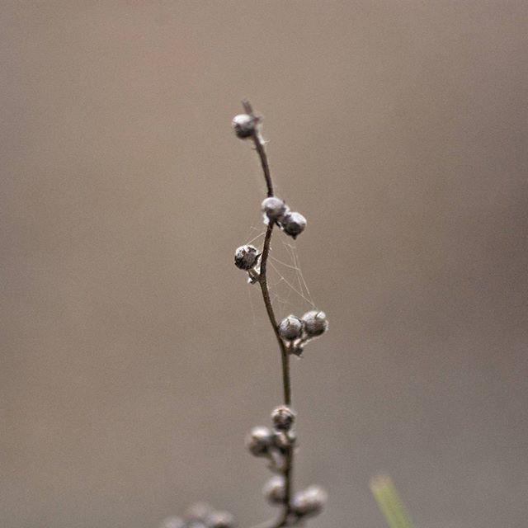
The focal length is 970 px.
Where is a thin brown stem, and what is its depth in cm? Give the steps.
Position in the image: (275, 325)
Endpoints: (245, 101), (285, 523)
Span in the image = sqrt((285 - 245)**2 + (523 - 101)**2) = 424 px
True span ~ 4.8 cm
Depth = focal length * true span / span in the image = 970 * 4.8 / 424 = 11.0 cm
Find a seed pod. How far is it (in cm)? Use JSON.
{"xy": [309, 501], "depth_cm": 12.5}
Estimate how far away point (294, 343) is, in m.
0.11
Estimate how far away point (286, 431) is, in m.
0.12
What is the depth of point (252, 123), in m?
0.10
